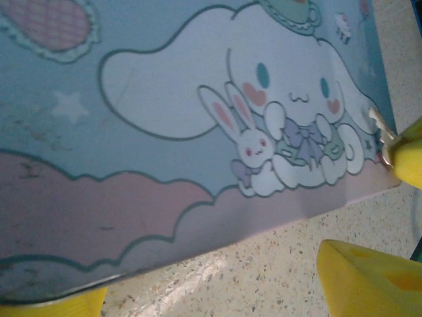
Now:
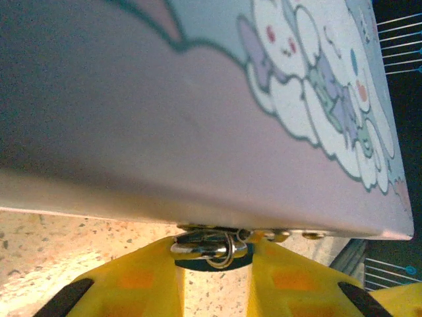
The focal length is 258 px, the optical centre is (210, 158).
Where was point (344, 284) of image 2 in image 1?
on the gripper
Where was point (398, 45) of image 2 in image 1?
out of view
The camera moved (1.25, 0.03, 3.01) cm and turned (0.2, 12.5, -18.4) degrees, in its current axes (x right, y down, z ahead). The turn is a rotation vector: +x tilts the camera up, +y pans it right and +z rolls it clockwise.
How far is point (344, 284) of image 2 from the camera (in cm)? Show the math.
Match in image 1: it moves with the camera, so can't triangulate
Depth by eye ≈ 6.0 cm
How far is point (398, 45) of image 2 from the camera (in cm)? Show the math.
Match in image 1: out of view, so can't triangulate
Depth by eye ≈ 54.7 cm
